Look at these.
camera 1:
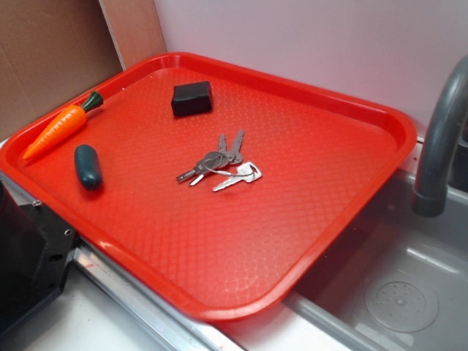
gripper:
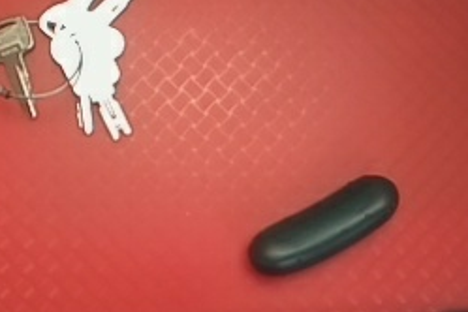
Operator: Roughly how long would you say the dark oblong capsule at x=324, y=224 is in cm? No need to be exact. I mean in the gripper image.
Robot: 8
